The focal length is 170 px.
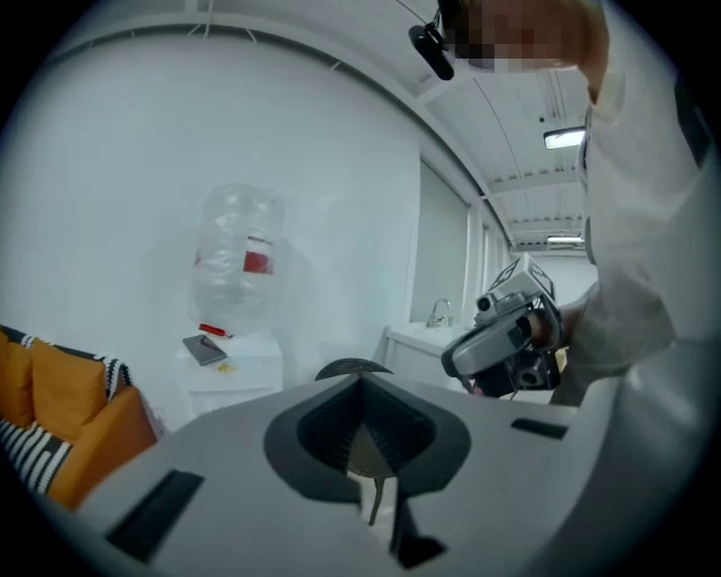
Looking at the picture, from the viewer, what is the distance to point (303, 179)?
76.0 cm

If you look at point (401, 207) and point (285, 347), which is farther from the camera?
point (401, 207)

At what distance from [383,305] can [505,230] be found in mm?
3857

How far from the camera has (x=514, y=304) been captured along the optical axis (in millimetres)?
158

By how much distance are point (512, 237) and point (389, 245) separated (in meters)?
4.232

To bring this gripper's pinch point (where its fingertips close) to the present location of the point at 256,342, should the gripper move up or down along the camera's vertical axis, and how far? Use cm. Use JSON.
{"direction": "down", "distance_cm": 11.4}

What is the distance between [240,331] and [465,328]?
6.011 ft

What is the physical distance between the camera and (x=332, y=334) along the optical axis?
2.966 feet

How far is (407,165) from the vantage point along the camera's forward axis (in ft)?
3.910

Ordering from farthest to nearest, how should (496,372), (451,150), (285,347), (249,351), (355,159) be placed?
1. (451,150)
2. (355,159)
3. (285,347)
4. (249,351)
5. (496,372)

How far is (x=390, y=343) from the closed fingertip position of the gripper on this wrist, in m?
1.067

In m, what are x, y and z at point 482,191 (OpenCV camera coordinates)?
(1.894, -1.521, 2.065)

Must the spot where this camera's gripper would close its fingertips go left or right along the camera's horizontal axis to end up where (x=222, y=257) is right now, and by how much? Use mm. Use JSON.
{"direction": "left", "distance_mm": 378}

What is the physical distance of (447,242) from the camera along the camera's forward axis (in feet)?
6.202

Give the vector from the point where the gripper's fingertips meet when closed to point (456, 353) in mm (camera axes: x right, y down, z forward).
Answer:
(75, 1, 18)

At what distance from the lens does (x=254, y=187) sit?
1.341ft

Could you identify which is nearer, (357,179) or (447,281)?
(357,179)

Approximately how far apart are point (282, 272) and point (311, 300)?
19.8 centimetres

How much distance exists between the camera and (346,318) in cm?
95.0

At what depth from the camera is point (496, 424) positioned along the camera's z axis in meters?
0.039

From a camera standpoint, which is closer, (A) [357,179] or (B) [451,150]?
(A) [357,179]

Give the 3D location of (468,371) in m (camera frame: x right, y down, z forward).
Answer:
(0.091, 0.069, 0.121)

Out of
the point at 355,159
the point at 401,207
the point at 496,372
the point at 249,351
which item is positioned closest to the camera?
the point at 496,372

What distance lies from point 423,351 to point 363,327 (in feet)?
1.255

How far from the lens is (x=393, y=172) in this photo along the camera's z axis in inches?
43.57

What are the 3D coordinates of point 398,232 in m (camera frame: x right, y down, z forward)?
(0.272, -0.403, 1.153)

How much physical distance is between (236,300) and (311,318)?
44.2cm
